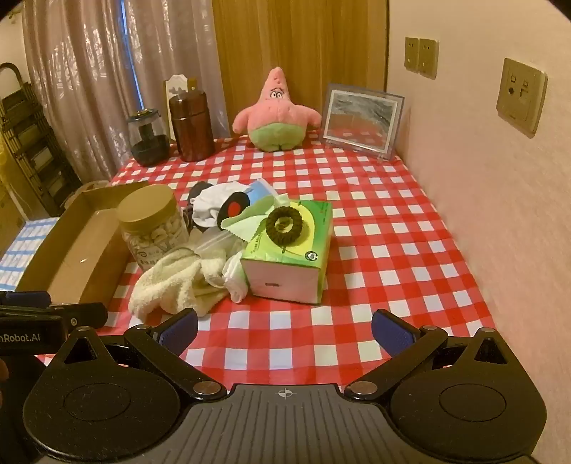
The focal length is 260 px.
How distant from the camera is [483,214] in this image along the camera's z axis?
327 millimetres

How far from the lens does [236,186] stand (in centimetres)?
52.3

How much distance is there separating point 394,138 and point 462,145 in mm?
239

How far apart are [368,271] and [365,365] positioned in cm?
14.9

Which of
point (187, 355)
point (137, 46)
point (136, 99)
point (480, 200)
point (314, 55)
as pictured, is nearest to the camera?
point (187, 355)

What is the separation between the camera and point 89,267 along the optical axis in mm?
425

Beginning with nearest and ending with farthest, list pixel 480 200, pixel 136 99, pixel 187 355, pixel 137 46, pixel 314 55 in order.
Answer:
pixel 187 355 → pixel 480 200 → pixel 314 55 → pixel 137 46 → pixel 136 99

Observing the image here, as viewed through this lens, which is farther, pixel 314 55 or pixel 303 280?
pixel 314 55

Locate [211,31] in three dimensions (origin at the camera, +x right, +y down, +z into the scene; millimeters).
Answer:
(-420, -1242, 1132)

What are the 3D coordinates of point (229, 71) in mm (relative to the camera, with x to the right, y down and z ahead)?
(-162, -519, 658)

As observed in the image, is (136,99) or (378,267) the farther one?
(136,99)

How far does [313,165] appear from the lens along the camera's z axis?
24.60 inches

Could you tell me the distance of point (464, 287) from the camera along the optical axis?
340 mm

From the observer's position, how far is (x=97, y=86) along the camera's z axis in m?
1.270

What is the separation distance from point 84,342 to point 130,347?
18mm

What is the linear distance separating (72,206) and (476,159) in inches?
32.67

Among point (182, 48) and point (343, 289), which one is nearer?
point (343, 289)

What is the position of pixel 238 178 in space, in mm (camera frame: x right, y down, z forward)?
(-107, -160, 608)

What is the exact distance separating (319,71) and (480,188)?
57.5 centimetres

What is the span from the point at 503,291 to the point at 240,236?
37.7 centimetres

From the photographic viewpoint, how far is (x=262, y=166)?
2.099ft

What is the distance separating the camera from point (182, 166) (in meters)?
0.689

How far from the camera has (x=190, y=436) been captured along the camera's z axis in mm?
40
